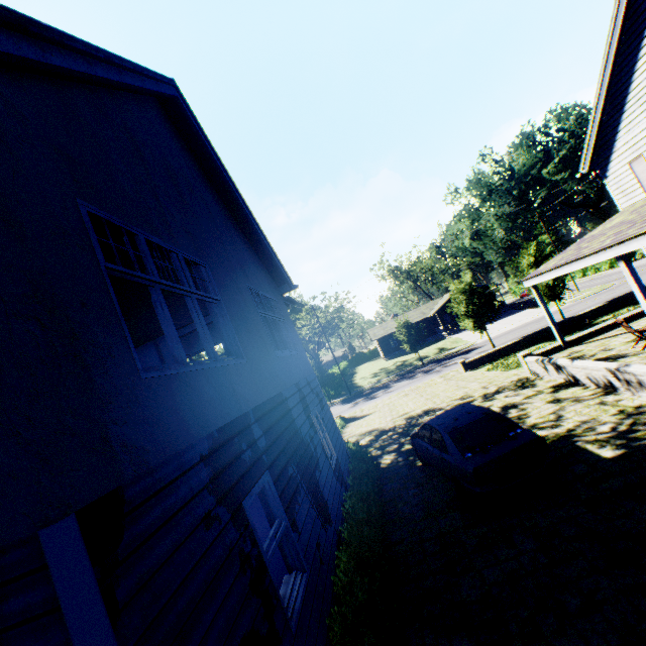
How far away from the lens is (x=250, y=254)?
34.1ft

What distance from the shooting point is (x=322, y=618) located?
460 cm

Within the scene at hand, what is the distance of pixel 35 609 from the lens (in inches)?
76.5

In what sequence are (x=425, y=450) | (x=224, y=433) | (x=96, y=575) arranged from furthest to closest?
(x=425, y=450) > (x=224, y=433) > (x=96, y=575)

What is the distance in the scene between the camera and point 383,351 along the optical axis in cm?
5650

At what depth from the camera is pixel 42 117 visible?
349 centimetres

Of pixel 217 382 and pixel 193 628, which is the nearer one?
pixel 193 628

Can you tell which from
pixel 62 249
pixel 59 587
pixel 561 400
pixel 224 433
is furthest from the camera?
pixel 561 400

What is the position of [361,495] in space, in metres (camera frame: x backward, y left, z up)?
(-8.55, -1.03, -4.56)

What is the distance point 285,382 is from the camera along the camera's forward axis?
25.9ft

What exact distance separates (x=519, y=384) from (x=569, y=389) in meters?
2.77

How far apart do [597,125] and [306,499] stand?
17671mm

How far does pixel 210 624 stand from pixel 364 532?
475 centimetres

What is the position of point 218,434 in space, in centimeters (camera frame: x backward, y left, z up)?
(-409, 132, -141)

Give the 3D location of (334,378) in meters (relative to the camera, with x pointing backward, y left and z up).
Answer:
(-44.00, -1.58, -7.49)

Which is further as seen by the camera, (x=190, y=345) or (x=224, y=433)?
(x=190, y=345)

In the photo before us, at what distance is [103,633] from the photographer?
194cm

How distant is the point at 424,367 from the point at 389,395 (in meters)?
8.87

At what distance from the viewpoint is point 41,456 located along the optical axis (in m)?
2.05

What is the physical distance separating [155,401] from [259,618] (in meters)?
2.49

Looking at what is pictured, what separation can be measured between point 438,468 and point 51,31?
33.4 feet

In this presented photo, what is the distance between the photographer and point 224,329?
611 centimetres
